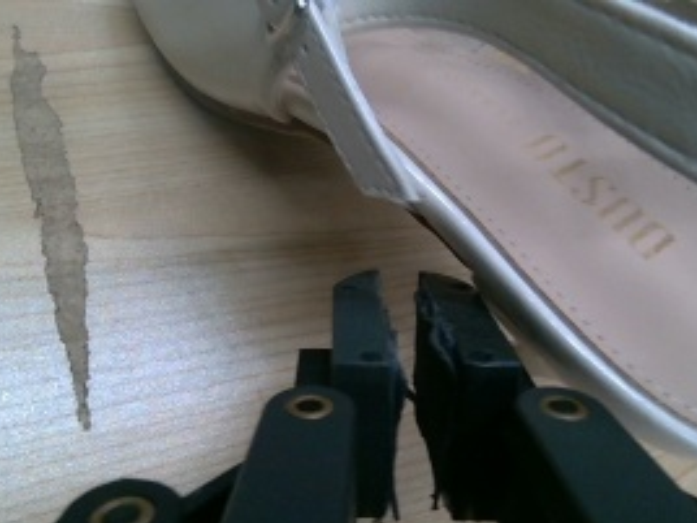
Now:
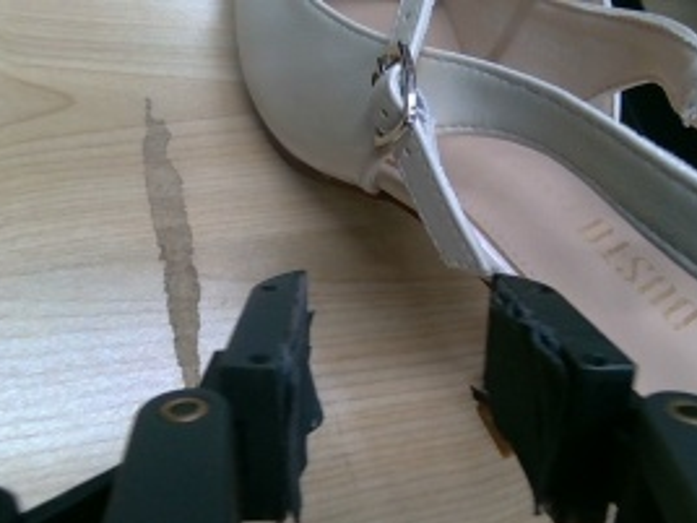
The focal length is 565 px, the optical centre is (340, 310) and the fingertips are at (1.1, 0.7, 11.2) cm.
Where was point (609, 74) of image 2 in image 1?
out of view
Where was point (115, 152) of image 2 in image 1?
out of view
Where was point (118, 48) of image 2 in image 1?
out of view
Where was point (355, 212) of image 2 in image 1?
[274, 155]
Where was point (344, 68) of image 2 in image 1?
out of view
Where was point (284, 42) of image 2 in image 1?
out of view
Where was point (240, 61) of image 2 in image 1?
out of view
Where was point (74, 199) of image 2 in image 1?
out of view
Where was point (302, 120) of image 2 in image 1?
[195, 36]
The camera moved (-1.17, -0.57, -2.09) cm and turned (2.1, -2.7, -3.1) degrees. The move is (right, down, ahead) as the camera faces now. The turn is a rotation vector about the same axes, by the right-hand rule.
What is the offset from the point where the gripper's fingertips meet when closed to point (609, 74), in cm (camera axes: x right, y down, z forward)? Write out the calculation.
Same point in image 1: out of view, so can't triangulate
Depth by eye: about 13.7 cm
Right of the camera = (x - centre x) * depth / focal length = (609 - 340) * 13.7 / 565 = 6.5 cm
Down from the camera = (y - centre y) * depth / focal length = (74 - 310) * 13.7 / 565 = -5.7 cm
From the fingertips = (right, down, depth) - fingertips = (6.5, -5.7, 13.7) - (1.1, 0.7, 11.2) = (5.4, -6.4, 2.5) cm
Would closing now pinch that exact spot? no
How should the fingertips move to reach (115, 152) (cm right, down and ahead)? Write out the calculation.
Same point in image 1: out of view, so can't triangulate
Depth by eye: about 14.7 cm
Right of the camera = (x - centre x) * depth / focal length = (115 - 340) * 14.7 / 565 = -5.9 cm
Down from the camera = (y - centre y) * depth / focal length = (152 - 310) * 14.7 / 565 = -4.1 cm
From the fingertips = (right, down, depth) - fingertips = (-5.9, -4.1, 14.7) - (1.1, 0.7, 11.2) = (-7.0, -4.8, 3.5) cm
Would closing now pinch that exact spot? no
